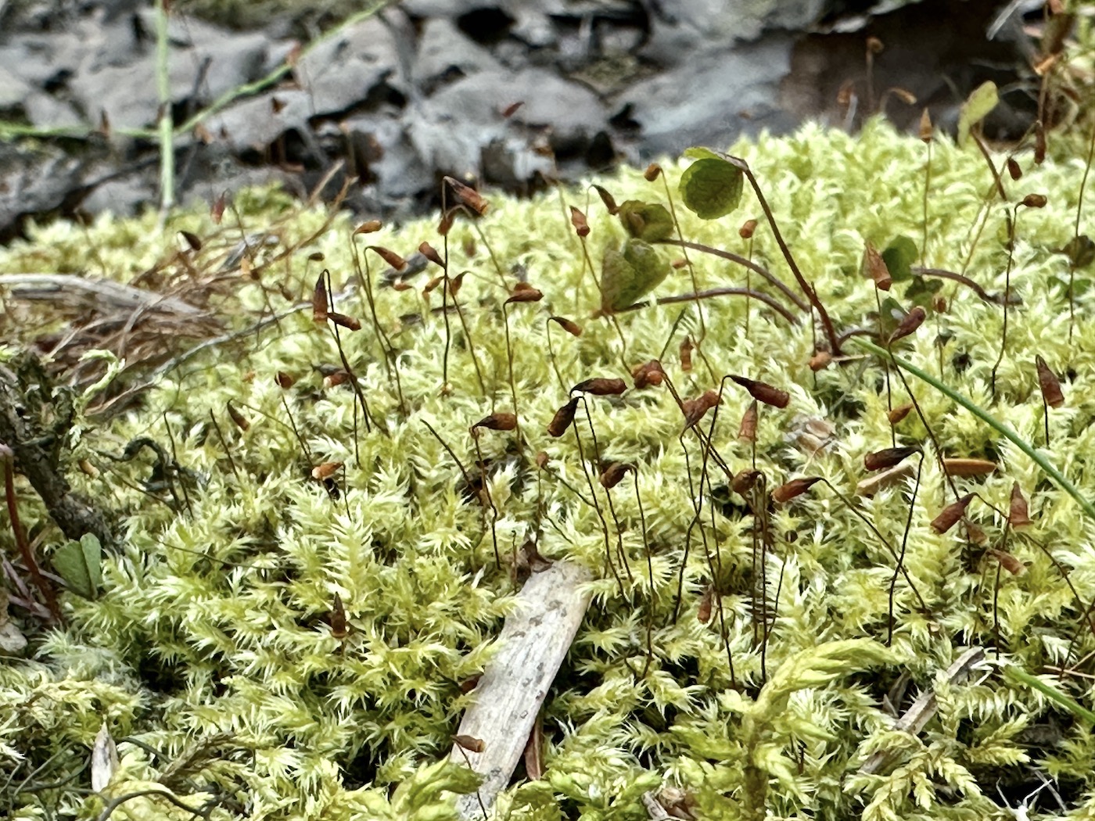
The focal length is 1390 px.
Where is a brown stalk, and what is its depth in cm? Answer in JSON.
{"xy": [790, 257], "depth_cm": 16.1}
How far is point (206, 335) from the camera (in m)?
0.206
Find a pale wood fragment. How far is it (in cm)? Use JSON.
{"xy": [924, 706], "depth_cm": 14.5}
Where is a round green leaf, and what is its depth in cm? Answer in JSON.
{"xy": [712, 188], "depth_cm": 15.6}
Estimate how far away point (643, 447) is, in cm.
17.5
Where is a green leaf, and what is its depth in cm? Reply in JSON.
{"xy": [630, 274], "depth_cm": 16.1}
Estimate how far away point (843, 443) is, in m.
0.169
